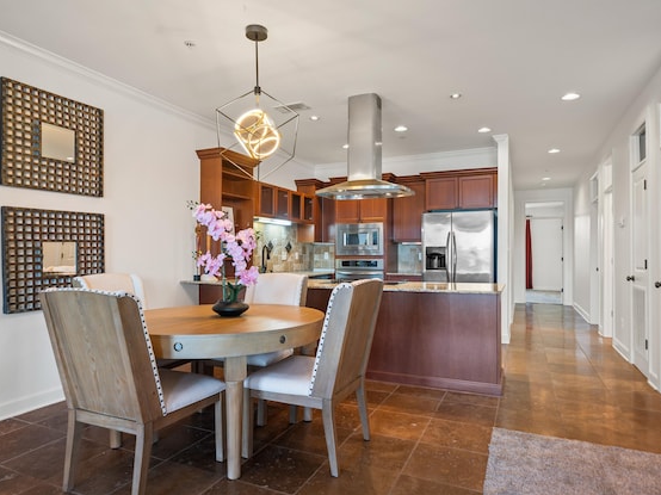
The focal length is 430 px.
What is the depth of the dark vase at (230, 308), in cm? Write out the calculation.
Endpoints: (212, 308), (248, 309)
Real span ≈ 20.8 cm
Apparent span = √((248 - 212)² + (309 - 308)²) = 36 px
Distance from the camera = focal length × real span / apparent span = 430 × 20.8 / 36 = 248.4 cm
